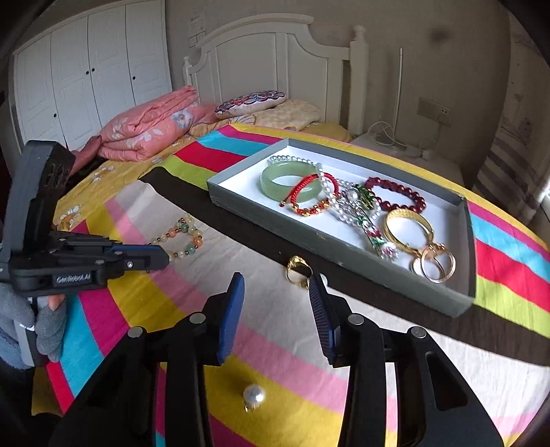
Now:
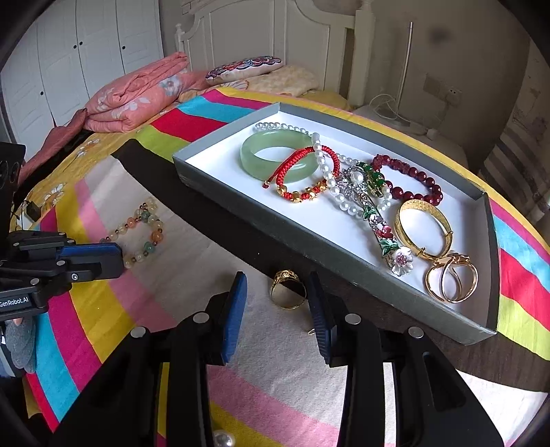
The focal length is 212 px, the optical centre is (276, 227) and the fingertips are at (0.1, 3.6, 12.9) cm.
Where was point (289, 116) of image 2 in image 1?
[296, 149]
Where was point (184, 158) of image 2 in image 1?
[217, 183]
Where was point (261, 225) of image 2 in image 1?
[280, 232]
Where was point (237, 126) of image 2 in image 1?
[255, 159]
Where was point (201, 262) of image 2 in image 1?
[235, 261]
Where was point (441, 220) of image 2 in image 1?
[424, 223]
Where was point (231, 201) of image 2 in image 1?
[256, 215]
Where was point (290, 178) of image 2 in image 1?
[301, 199]
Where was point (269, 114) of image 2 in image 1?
[280, 148]
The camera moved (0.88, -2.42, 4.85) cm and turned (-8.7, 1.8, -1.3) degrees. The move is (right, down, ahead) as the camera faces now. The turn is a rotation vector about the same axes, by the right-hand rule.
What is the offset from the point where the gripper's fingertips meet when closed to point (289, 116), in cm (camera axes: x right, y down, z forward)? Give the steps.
Same point in image 1: (296, 149)
Lens distortion: too large to triangulate
Depth ~ 25.7 cm
Right of the camera ~ 1.7 cm
Down from the camera ~ -15.0 cm
Offset = (right, down, depth) - fingertips = (1.7, -15.0, 25.7) - (0.1, 3.6, 12.9) = (1.6, -18.6, 12.8) cm
Would closing now pinch that exact spot? no
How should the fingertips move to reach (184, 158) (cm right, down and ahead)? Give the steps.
Same point in image 1: (217, 183)
Lens distortion: too large to triangulate
Depth ~ 18.0 cm
Right of the camera ~ -8.8 cm
Down from the camera ~ -6.5 cm
Offset = (right, down, depth) - fingertips = (-8.8, -6.5, 18.0) - (0.1, 3.6, 12.9) = (-8.9, -10.1, 5.1) cm
Would closing now pinch that exact spot? no
